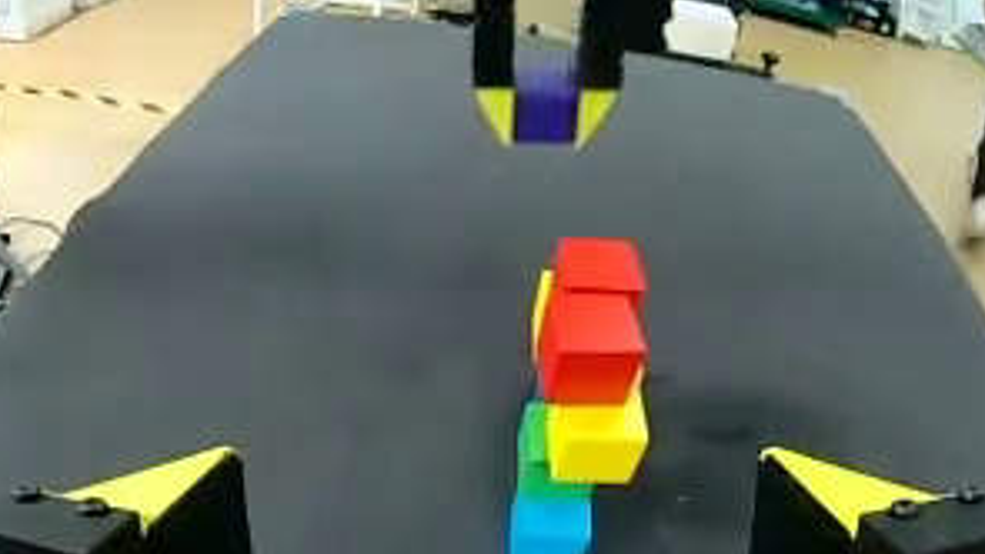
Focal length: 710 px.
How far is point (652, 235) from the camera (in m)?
0.501
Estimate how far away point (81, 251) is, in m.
0.393
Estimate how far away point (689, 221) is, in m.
0.524
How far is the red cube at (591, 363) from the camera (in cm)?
25.2
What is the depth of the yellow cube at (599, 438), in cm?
25.6
